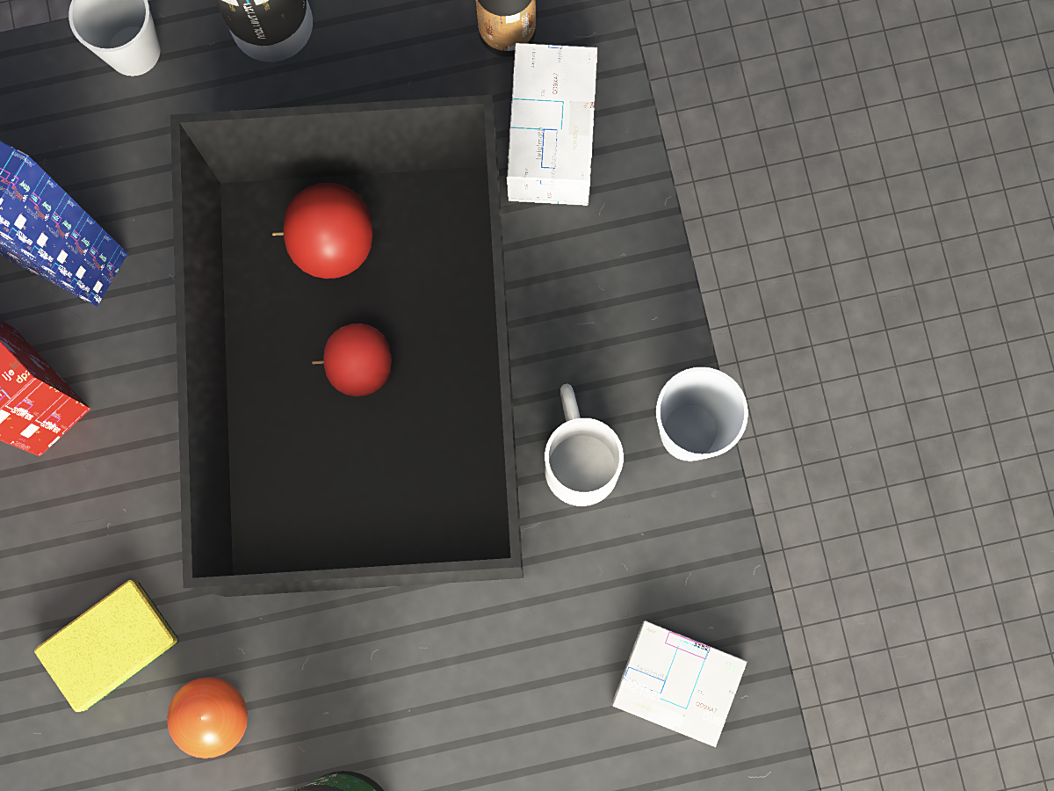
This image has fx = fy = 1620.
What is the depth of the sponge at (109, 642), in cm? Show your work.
True size ≈ 10.5 cm
Opposite edges: (56, 682), (157, 608)
Size in pixels = √((157 − 56)² + (682 − 608)²) = 125 px
Distance = focal length × true size ÷ size in pixels = 1620 × 10.5 ÷ 125 = 136.1 cm
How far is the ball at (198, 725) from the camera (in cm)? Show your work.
True size ≈ 6.5 cm
Opposite edges: (178, 746), (235, 689)
Size in pixels = √((235 − 178)² + (746 − 689)²) = 81 px
Distance = focal length × true size ÷ size in pixels = 1620 × 6.5 ÷ 81 = 130.0 cm
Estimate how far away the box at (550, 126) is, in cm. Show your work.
True size ≈ 13.8 cm
Opposite edges: (547, 202), (555, 45)
Size in pixels = √((555 − 547)² + (202 − 45)²) = 157 px
Distance = focal length × true size ÷ size in pixels = 1620 × 13.8 ÷ 157 = 142.4 cm
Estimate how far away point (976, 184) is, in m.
2.29
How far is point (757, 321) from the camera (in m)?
2.26
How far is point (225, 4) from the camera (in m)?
1.37
